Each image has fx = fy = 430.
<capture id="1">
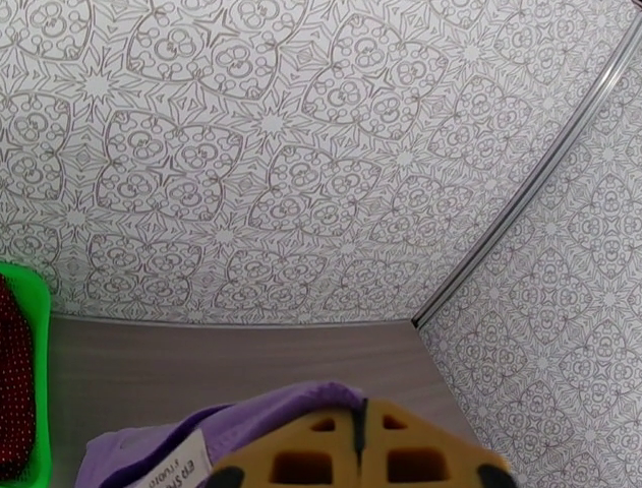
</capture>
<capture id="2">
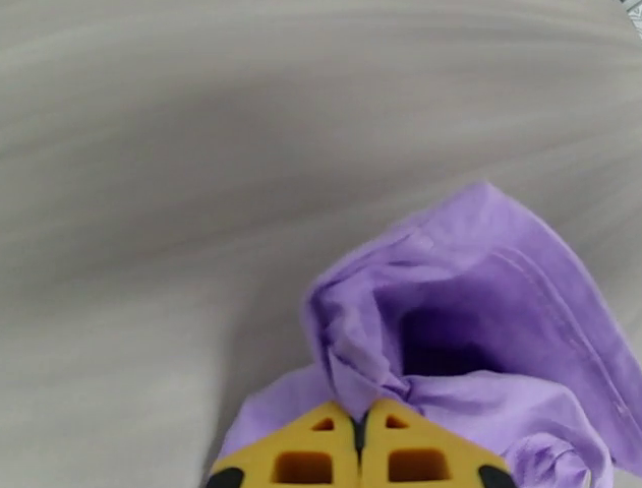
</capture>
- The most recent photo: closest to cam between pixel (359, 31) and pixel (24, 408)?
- pixel (24, 408)
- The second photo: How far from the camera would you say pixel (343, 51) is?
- 23.6 centimetres
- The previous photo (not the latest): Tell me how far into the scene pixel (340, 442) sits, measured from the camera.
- 7.2 centimetres
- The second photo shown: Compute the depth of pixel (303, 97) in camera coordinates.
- 21.9 centimetres
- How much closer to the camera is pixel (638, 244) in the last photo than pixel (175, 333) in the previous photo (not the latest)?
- 45.0 centimetres
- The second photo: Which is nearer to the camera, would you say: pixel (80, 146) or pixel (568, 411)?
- pixel (568, 411)
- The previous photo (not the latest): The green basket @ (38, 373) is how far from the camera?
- 46.4 centimetres
